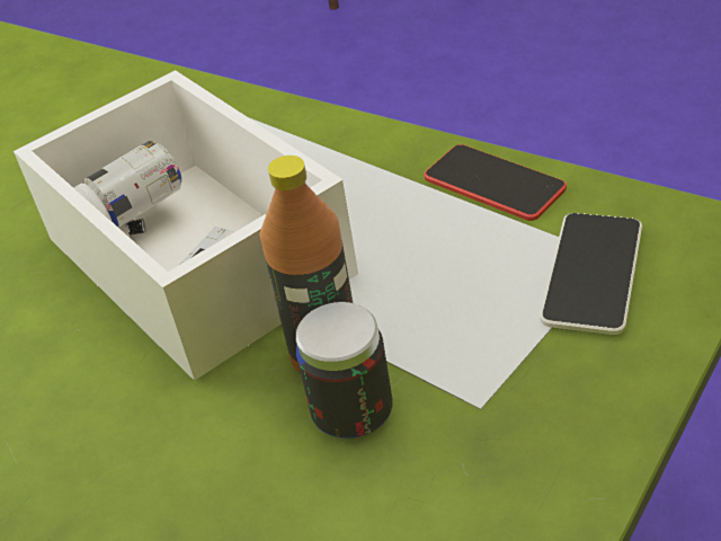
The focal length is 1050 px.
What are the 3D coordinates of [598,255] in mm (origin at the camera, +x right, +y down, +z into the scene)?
(233, -15, 1026)

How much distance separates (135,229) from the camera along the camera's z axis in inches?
44.53

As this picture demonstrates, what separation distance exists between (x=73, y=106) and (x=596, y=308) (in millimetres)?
761

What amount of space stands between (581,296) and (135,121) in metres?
0.519

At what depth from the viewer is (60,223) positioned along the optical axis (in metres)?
1.089

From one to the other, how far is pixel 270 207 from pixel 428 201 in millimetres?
309

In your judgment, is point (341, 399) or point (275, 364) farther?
point (275, 364)

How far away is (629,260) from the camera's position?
3.329 feet

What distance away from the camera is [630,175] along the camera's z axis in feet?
7.515

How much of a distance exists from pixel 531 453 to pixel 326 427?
17.5cm

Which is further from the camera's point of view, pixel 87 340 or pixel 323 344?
pixel 87 340

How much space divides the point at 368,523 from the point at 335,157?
0.502m

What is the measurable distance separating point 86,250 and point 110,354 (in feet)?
0.370

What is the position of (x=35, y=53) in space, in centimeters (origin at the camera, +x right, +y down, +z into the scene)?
(-46.4, -30.9, 149.7)

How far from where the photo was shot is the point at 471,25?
9.353 ft

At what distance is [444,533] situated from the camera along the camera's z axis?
0.827 metres

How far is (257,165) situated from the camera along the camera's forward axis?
1.088m

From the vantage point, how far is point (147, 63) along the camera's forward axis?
1436 mm

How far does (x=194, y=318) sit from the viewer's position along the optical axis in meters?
0.942

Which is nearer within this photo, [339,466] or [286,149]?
[339,466]

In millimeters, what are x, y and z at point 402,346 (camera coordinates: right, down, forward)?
(39, 71, 979)
